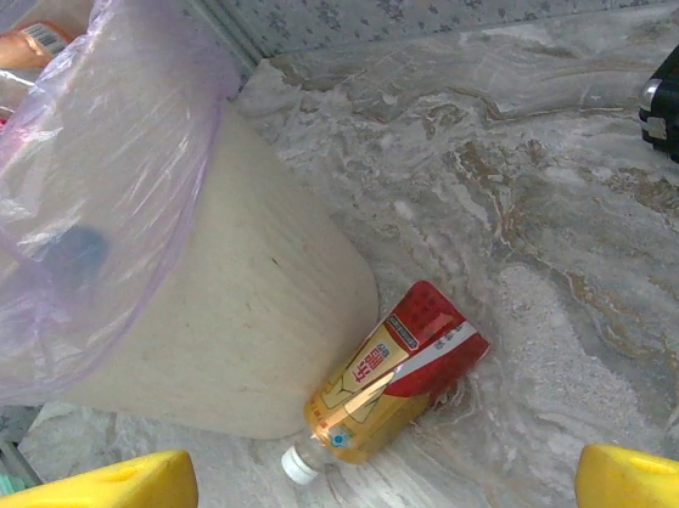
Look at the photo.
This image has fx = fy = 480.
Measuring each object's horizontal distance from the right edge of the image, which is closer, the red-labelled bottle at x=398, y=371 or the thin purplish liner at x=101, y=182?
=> the red-labelled bottle
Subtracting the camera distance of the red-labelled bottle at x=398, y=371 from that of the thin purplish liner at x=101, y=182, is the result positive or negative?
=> negative
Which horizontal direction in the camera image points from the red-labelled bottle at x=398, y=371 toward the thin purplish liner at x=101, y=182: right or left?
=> left
